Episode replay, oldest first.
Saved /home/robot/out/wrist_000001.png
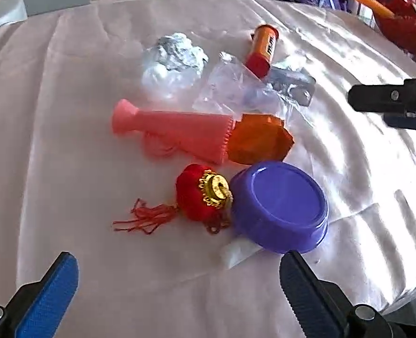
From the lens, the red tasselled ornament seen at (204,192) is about 0.17 m away.
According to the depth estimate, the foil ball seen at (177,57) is 0.25 m from the camera.
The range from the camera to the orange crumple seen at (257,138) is 0.20 m.
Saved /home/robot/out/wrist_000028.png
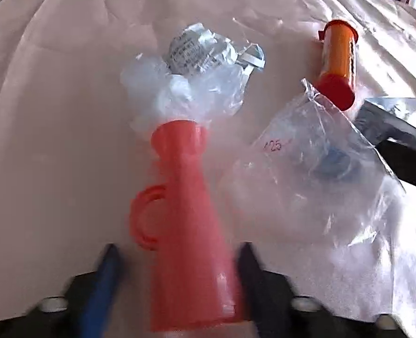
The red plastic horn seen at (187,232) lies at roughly 0.10 m from the camera.
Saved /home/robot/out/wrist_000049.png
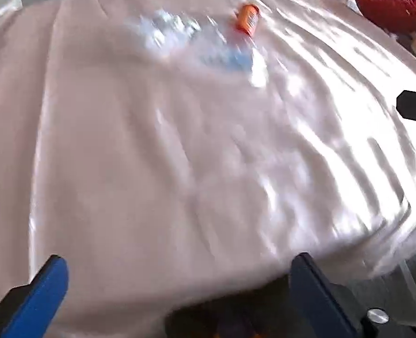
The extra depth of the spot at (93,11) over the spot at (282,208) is 0.17 m.
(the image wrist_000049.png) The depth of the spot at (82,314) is 0.14 m.
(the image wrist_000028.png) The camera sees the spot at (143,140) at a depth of 0.15 m.
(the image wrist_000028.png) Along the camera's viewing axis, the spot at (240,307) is 0.09 m out.
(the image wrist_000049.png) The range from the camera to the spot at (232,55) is 0.30 m.
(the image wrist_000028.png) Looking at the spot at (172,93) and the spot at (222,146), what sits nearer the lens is the spot at (172,93).
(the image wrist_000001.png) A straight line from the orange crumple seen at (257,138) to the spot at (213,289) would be 0.10 m long.
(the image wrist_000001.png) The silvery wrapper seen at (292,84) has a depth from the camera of 0.27 m.
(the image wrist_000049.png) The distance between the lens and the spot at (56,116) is 0.22 m.
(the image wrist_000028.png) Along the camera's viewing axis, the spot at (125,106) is 0.17 m out.
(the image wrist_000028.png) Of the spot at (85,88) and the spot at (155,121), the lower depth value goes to the spot at (155,121).
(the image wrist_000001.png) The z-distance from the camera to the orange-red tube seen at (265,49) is 0.30 m.
